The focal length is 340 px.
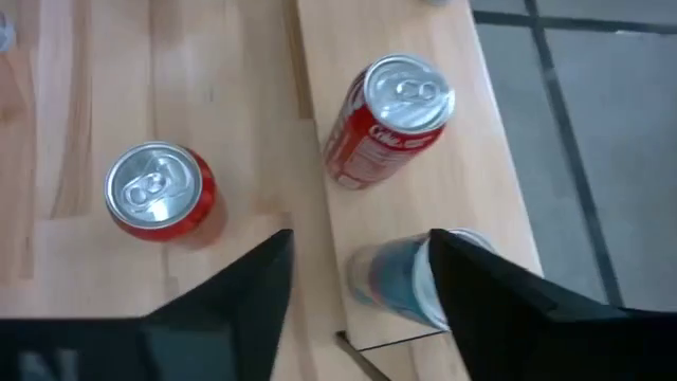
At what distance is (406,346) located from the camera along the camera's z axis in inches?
13.22

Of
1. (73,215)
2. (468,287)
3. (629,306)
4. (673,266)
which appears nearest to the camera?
(468,287)

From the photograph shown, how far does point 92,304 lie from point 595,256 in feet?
5.519

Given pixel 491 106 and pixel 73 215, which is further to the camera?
pixel 491 106

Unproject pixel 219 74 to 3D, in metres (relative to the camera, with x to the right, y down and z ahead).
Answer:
(-0.123, -0.119, 0.360)

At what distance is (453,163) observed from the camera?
34.3 cm

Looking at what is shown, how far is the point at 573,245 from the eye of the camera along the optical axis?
138.1 cm

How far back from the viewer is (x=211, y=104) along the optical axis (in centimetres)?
35.1

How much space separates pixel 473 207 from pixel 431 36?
0.191 meters

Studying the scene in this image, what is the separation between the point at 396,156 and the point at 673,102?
88.56 inches

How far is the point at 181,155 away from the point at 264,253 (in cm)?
15.5

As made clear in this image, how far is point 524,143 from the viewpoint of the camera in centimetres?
144.7

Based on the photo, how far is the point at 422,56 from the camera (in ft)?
1.200

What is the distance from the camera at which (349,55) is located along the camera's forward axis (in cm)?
34.8

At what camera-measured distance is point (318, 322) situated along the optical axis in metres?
0.324

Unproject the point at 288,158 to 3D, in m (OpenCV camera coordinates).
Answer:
(-0.050, -0.031, 0.355)

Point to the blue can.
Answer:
[397, 277]

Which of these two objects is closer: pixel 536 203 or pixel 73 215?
pixel 73 215
